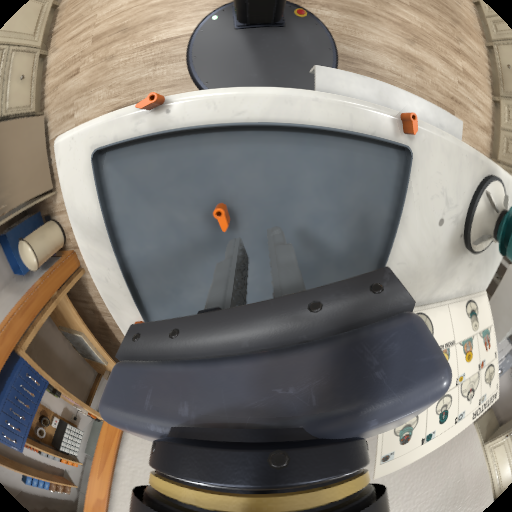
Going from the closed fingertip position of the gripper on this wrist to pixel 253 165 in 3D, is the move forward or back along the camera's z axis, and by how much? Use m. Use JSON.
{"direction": "forward", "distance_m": 0.023}

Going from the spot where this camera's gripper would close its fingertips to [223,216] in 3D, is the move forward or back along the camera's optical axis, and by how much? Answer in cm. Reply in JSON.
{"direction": "forward", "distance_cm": 3.0}

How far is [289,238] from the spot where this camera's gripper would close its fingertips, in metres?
0.072

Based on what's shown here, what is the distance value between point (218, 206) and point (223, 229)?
2.2 cm

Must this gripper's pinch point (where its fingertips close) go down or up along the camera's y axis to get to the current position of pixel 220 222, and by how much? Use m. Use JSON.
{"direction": "up", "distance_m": 0.022}

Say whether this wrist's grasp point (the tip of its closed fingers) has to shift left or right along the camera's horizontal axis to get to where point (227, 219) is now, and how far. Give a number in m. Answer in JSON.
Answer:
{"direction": "left", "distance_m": 0.028}

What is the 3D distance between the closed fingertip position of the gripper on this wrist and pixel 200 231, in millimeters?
85

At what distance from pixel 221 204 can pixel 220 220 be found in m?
0.017

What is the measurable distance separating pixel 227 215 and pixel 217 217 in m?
0.013

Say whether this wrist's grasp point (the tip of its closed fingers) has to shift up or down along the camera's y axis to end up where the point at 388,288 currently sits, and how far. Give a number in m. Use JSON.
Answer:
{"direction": "down", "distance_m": 0.019}

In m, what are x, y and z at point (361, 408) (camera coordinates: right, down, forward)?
(0.022, 0.032, 0.030)

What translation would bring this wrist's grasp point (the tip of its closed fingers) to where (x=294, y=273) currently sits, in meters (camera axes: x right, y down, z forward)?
(0.017, 0.017, -0.060)

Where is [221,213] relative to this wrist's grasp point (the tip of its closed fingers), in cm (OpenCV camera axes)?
(-3.4, -3.2, 3.7)

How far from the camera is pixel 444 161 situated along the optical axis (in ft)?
0.535

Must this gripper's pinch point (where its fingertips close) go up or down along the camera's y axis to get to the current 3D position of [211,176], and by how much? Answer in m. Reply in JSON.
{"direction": "up", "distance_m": 0.067}

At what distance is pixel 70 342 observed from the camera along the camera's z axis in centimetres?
136.9

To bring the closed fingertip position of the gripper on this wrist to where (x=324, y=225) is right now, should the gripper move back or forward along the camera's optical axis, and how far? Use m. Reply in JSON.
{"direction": "forward", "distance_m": 0.055}

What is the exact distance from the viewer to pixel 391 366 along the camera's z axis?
35 mm

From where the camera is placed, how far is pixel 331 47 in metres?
0.452

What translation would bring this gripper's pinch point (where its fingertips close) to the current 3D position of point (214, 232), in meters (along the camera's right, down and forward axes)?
(-0.045, -0.016, 0.058)
